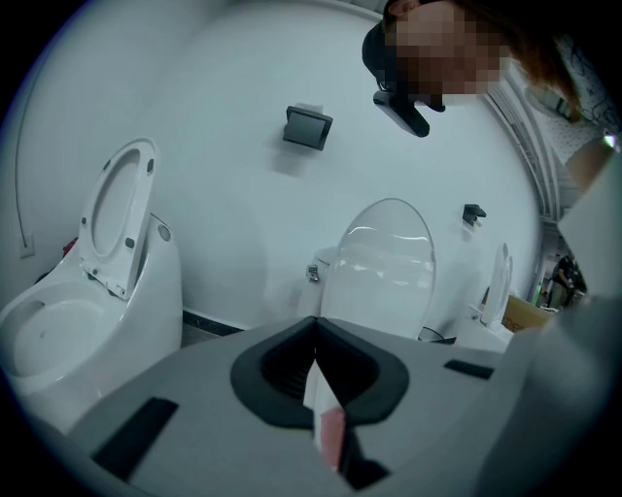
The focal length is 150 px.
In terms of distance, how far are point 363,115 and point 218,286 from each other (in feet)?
3.505

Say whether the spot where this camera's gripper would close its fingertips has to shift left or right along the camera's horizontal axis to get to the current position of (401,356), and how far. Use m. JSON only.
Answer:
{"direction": "right", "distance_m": 0.034}

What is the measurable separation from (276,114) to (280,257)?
0.637 m

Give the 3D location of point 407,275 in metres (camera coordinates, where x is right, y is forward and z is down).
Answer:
(0.270, 0.371, 0.079)

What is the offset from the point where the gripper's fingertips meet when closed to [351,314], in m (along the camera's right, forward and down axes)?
(0.091, 0.240, 0.121)

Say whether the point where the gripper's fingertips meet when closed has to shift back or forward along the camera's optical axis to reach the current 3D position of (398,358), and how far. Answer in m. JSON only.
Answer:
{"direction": "back", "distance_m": 0.058}

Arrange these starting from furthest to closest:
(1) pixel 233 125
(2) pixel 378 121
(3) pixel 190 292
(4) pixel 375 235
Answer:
1. (3) pixel 190 292
2. (2) pixel 378 121
3. (1) pixel 233 125
4. (4) pixel 375 235

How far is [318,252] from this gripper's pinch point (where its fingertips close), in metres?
0.335

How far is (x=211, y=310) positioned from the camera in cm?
63.0

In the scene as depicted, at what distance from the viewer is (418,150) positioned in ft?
1.916

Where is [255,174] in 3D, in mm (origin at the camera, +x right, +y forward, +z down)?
(-236, 543, -301)

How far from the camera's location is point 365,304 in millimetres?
357

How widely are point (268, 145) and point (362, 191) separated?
0.443m

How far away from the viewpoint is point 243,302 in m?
0.634

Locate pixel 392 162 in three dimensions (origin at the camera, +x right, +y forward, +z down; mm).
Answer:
(373, 584, -400)

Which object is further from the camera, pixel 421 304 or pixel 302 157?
pixel 302 157

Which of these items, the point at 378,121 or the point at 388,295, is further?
the point at 378,121

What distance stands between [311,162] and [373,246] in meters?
0.432

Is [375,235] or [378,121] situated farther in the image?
[378,121]

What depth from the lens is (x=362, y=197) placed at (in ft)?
1.970

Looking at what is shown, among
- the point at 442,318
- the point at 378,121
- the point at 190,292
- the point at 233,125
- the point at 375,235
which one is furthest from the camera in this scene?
the point at 442,318

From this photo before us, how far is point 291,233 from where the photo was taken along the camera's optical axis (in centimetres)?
59.9

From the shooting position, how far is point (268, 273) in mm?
619

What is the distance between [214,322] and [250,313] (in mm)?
226

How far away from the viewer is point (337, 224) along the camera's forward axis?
61.0 cm

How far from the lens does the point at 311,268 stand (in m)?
0.383

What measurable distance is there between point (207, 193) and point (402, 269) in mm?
783
